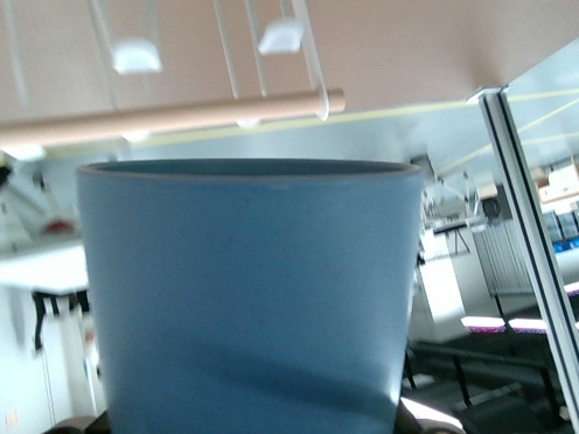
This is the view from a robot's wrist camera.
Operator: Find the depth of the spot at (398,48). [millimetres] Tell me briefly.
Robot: I'd say 597 mm.
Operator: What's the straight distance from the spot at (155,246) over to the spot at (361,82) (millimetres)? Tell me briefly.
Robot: My estimate is 655 mm.
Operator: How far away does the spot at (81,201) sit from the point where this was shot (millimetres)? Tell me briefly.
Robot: 93 mm from the camera.
